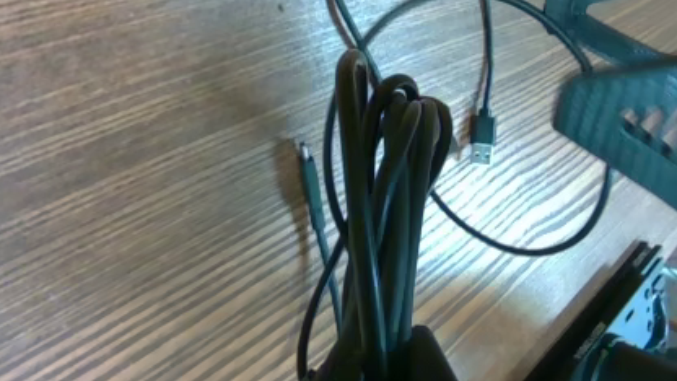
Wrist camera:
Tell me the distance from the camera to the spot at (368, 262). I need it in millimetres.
86 mm.
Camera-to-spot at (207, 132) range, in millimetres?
214 mm from the camera.
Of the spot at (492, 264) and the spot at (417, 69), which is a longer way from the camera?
It would be the spot at (492, 264).
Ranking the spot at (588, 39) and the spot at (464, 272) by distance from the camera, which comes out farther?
Farther: the spot at (464, 272)
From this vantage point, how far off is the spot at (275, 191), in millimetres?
Its depth is about 237 mm.
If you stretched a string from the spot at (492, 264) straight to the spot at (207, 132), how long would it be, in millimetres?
Roughly 214 mm.
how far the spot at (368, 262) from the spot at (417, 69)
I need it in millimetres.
Roughly 206 mm in a straight line.
